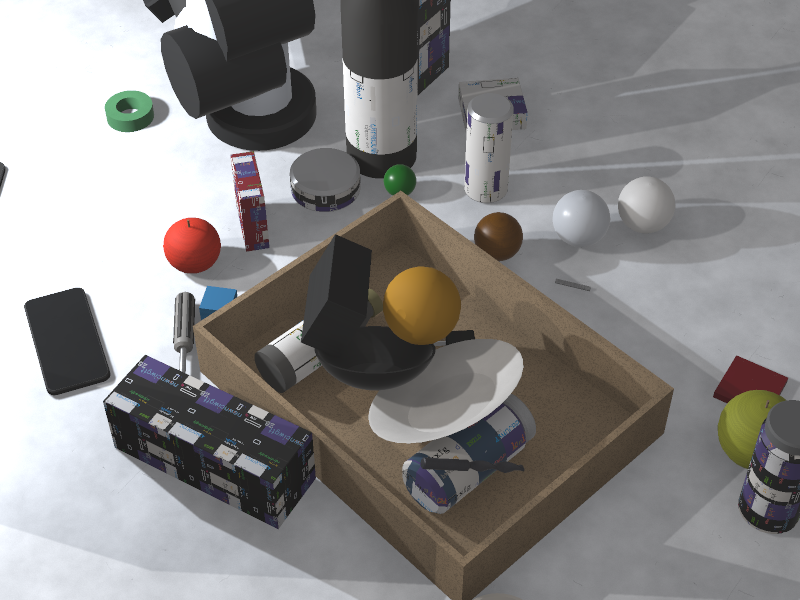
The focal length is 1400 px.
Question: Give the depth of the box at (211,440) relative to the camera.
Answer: Roughly 1.36 metres

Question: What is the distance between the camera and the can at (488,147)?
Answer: Roughly 1.63 metres

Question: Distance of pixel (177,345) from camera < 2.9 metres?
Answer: Yes

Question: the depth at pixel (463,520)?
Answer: Roughly 1.39 metres

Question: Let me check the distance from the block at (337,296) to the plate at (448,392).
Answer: Roughly 0.15 metres

